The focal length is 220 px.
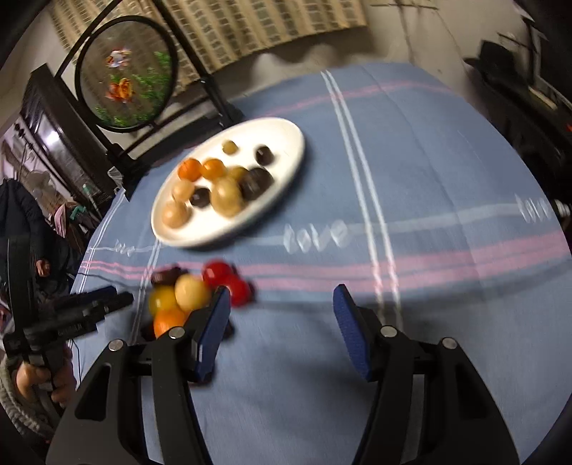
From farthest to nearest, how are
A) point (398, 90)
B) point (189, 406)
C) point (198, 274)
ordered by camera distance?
point (398, 90) > point (198, 274) > point (189, 406)

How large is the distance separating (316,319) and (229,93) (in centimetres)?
113.2

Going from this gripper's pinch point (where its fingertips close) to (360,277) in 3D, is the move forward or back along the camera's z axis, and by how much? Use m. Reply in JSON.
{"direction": "forward", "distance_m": 0.036}

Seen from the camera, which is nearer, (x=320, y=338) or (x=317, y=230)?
(x=320, y=338)

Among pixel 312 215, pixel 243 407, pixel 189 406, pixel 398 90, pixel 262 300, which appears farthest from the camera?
pixel 398 90

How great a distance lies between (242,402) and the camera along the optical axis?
0.140 metres

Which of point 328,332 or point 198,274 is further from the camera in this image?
point 198,274

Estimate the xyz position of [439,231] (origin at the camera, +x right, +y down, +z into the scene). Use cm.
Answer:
(13.1, -0.2, 15.1)

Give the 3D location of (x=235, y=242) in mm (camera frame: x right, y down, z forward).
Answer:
(-55, 10, 245)

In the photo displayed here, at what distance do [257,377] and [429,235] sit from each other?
183 mm

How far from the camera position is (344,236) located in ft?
0.627

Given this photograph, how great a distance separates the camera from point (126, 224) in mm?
403

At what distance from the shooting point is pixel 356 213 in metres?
0.198

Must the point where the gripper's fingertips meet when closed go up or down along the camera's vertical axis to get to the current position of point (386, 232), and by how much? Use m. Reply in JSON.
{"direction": "up", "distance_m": 0.037}

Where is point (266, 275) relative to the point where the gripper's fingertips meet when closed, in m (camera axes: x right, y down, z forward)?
(-0.017, 0.003, 0.075)

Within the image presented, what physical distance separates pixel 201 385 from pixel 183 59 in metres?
1.063

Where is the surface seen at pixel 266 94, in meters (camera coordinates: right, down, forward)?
(-0.042, -0.349, 0.472)

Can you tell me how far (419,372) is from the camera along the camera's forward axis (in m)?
0.061

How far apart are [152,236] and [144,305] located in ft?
0.414

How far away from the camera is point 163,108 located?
1.223 feet

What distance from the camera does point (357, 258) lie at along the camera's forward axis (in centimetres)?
17.4

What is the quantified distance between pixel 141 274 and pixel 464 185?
1.420 feet

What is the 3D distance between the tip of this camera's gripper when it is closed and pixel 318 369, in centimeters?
6.9

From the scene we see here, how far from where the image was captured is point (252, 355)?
0.165 metres

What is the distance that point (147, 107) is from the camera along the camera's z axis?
14.30 inches

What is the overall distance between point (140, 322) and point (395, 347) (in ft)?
0.995

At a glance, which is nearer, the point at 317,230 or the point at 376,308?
the point at 376,308
